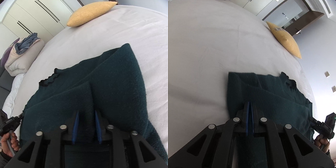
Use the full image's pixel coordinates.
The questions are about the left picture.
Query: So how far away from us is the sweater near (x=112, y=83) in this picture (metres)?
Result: 0.116 metres.
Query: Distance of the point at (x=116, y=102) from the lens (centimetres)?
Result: 10.1 centimetres.
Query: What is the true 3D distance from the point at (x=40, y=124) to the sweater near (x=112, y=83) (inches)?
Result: 7.5 inches.
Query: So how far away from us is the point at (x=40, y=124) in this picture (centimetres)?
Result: 16.8 centimetres.
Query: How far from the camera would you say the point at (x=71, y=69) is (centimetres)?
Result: 21.7 centimetres.
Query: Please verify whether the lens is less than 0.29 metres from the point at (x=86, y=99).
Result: Yep.
